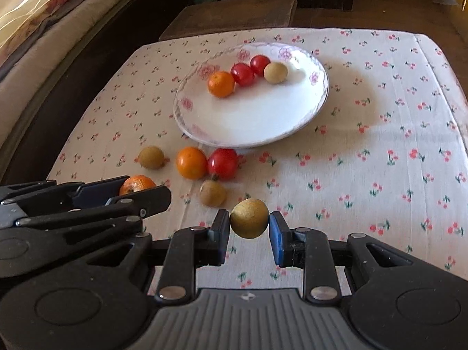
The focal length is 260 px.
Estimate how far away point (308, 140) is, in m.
0.270
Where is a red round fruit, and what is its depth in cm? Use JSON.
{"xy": [240, 72], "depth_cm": 31.9}
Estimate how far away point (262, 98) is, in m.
0.315
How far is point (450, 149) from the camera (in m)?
0.218
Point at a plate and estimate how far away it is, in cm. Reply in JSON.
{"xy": [263, 112], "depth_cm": 30.1}
